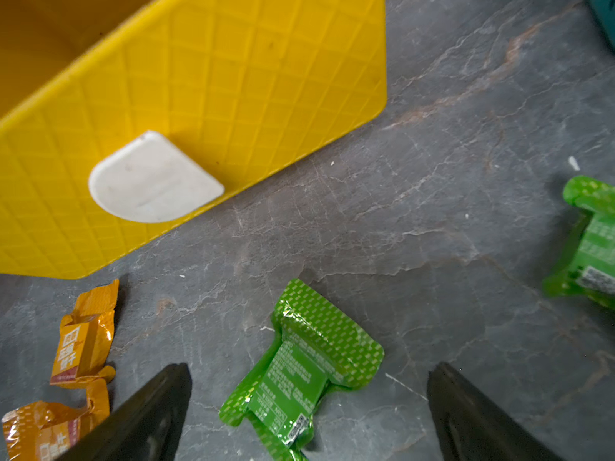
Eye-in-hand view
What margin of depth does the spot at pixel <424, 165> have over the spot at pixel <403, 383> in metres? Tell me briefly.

by 0.03 metres

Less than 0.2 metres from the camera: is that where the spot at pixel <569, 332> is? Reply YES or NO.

YES.

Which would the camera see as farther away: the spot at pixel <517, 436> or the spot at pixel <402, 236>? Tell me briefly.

Looks like the spot at pixel <402, 236>.

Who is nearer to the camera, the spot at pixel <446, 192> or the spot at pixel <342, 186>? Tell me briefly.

Looks like the spot at pixel <446, 192>.

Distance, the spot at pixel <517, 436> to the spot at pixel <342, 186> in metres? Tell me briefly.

roughly 0.15 metres

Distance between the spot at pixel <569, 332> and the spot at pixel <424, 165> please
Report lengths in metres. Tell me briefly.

Roughly 0.11 metres.

